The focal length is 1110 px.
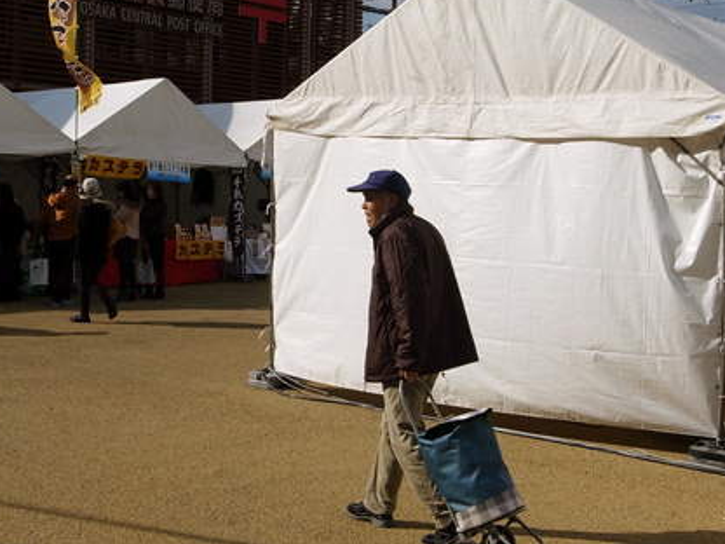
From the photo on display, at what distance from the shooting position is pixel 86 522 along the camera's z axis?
17.5 feet

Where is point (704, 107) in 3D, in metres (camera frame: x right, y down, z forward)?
(2.00, -0.97, 6.71)

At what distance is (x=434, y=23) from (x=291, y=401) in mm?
3040

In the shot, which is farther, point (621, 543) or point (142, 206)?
point (142, 206)

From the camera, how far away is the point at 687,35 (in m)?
8.42

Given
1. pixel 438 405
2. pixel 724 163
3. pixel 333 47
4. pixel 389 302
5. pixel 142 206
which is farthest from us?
pixel 333 47

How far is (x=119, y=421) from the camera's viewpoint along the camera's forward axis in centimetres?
760

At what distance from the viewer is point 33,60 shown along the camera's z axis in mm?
23665

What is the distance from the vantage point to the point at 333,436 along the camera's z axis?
743cm

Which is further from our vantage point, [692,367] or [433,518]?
[692,367]

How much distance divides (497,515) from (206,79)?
77.4 feet

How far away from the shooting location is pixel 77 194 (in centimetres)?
1390

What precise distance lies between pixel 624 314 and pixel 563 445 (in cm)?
96

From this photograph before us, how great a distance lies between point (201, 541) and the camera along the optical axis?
515 cm

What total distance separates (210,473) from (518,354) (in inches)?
92.6

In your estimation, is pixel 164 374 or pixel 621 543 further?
pixel 164 374

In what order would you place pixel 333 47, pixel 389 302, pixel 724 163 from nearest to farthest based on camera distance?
pixel 389 302 < pixel 724 163 < pixel 333 47

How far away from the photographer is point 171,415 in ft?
25.8

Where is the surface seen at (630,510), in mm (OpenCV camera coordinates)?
(1370, 1223, 6012)

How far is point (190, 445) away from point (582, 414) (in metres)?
2.52

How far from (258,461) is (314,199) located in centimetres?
261

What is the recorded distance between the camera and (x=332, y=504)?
582 centimetres

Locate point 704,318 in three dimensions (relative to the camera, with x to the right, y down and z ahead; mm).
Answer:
(2026, 266, 6897)
